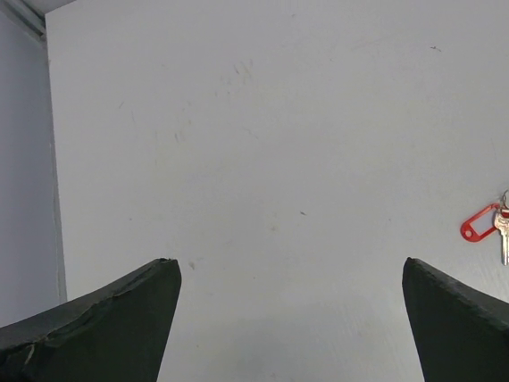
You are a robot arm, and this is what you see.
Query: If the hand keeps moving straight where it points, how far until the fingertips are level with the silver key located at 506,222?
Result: 147mm
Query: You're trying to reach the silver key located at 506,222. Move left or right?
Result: right
